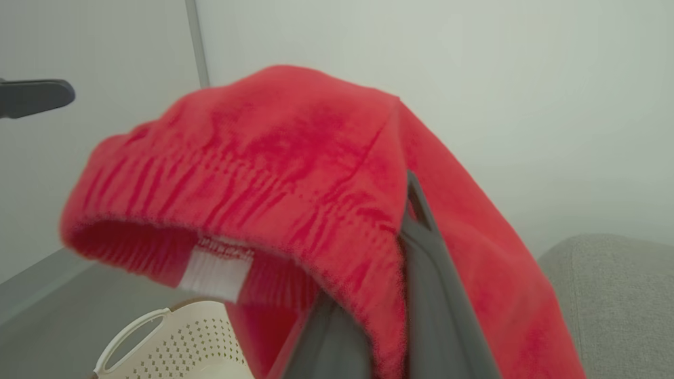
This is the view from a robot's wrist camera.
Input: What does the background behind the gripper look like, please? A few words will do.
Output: Plain, pale walls
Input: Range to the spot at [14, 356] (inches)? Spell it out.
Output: twenty-seven inches
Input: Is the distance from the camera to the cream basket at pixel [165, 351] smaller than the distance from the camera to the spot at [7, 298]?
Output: yep
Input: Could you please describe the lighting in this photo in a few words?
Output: Soft, fairly even lighting
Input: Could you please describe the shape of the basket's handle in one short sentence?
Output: The basket's handle is a curved loop.
